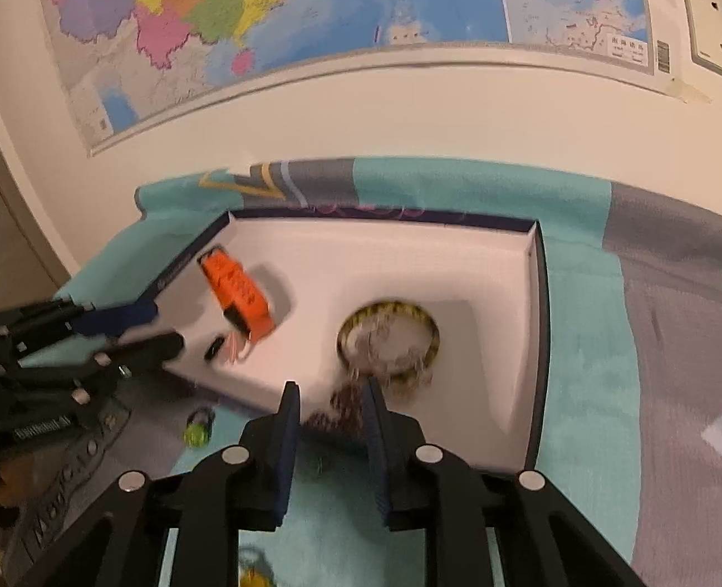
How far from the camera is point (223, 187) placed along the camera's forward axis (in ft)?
1.379

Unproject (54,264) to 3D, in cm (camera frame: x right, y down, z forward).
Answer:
(-123.8, -13.8, 97.0)

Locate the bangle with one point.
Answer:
[389,343]

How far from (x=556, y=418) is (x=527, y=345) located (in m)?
0.051

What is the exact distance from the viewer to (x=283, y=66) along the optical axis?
0.297 m

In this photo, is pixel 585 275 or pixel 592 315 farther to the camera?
pixel 585 275

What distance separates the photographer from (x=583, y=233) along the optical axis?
0.871 ft

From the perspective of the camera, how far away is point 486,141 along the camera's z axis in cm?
27.9

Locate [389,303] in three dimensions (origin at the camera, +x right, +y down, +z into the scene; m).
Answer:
(0.018, 0.006, 0.220)

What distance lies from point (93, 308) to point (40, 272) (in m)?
1.340

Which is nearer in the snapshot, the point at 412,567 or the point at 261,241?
the point at 412,567

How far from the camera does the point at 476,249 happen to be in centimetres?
25.8

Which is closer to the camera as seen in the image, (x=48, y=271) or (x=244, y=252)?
(x=244, y=252)

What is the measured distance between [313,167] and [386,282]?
0.183 meters

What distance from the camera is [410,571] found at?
111 mm

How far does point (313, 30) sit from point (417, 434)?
13.68 inches

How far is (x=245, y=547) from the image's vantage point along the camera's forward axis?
0.127 m

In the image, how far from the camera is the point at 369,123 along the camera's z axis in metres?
0.314
